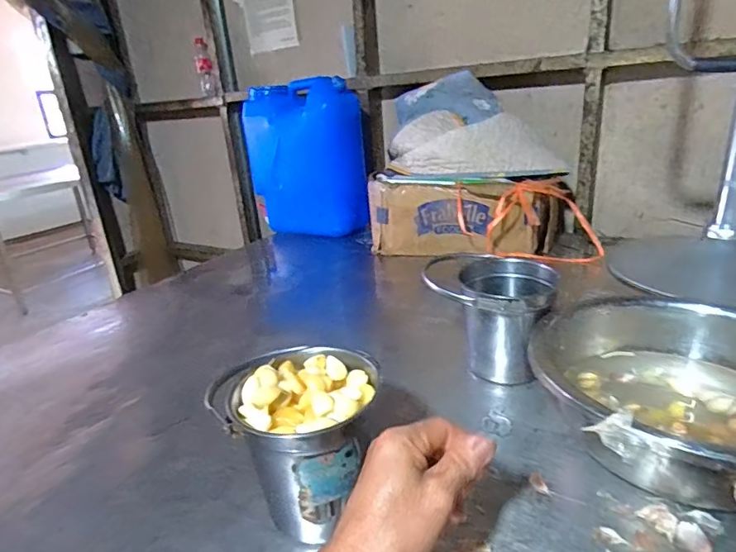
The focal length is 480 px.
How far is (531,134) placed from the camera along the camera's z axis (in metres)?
1.090

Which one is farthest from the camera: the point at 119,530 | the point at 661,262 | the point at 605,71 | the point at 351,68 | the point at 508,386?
the point at 351,68

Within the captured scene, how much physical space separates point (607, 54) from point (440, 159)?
1.407ft

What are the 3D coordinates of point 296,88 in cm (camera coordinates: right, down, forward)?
(-19.0, -50.0, 127.1)

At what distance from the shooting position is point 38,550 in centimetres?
44.4

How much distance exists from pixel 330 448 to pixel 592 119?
103.5 centimetres

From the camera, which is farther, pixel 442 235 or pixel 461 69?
pixel 461 69

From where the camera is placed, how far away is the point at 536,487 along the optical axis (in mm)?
468

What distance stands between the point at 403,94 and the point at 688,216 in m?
0.761

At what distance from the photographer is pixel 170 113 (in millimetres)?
1941

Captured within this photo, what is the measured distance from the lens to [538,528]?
1.404 feet

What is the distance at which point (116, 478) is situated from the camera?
1.715ft

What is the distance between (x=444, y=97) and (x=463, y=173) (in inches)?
10.54

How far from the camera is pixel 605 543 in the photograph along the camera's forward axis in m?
0.408

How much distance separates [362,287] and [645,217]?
71.6cm

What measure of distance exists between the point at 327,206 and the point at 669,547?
112.2 cm

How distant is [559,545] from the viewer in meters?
0.411

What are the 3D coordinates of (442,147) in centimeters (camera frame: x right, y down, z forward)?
(16.8, -29.2, 108.6)

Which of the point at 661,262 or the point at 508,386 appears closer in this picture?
the point at 508,386

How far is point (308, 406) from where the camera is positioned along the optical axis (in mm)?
426

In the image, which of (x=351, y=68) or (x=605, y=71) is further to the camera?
(x=351, y=68)

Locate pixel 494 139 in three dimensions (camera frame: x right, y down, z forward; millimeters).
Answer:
(278, -301, 1052)

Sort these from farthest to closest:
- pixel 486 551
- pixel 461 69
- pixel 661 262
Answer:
pixel 461 69
pixel 661 262
pixel 486 551
